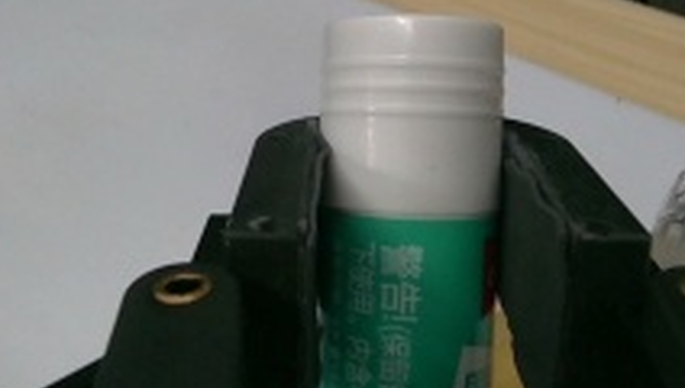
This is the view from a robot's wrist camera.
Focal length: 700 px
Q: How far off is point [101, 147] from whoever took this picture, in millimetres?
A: Around 370 millimetres
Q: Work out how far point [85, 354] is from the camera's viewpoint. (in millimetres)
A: Around 297 millimetres
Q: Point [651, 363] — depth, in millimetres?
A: Around 68 millimetres
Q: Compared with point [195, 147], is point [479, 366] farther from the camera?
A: No
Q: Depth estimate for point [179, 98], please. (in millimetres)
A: Around 383 millimetres
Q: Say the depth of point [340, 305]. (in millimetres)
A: Around 87 millimetres
